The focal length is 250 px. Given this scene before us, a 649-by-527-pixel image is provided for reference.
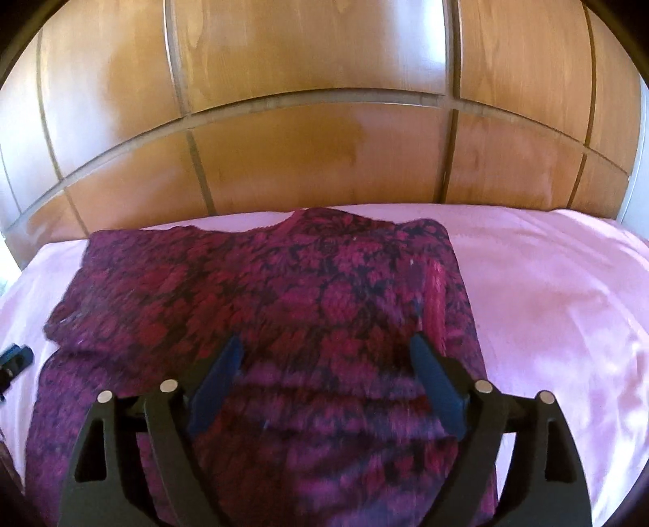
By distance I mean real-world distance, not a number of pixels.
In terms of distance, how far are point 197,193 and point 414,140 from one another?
0.37 metres

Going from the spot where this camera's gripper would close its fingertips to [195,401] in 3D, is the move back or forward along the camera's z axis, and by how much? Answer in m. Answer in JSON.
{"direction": "back", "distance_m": 0.064}

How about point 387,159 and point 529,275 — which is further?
point 387,159

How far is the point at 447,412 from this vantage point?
7.1 centimetres

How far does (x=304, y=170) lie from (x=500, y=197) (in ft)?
1.28

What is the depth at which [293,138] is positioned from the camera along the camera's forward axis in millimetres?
333

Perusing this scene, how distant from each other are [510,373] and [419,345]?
112 millimetres

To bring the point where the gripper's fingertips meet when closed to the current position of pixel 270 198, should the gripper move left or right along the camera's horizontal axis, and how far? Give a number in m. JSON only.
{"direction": "left", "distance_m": 0.089}

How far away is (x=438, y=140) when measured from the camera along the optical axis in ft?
1.11

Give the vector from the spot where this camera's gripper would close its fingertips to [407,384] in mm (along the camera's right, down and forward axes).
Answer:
(41, 19, -18)

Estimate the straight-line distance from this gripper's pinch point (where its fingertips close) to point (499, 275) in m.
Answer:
0.21

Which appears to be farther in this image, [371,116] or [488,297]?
[371,116]

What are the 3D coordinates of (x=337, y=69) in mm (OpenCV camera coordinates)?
(20, -288, 265)

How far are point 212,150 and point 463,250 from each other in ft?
1.24

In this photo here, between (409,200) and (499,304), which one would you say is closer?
(499,304)

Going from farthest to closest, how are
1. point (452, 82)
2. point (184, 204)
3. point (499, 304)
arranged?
point (184, 204), point (452, 82), point (499, 304)

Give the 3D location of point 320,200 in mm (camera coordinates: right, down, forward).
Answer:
(-5, -121, 406)

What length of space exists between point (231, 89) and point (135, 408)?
0.38 meters

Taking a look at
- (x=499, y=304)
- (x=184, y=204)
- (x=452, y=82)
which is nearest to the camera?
(x=499, y=304)

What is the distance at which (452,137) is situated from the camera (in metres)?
0.33

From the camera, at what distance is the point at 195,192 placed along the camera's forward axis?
0.37 meters

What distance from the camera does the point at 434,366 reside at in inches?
3.40

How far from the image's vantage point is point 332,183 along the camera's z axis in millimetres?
387

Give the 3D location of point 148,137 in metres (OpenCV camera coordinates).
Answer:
(-0.286, -0.222, 0.288)

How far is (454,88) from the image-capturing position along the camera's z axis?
0.904 feet

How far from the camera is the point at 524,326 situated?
165 millimetres

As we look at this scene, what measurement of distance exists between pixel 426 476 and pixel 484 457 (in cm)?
6.9
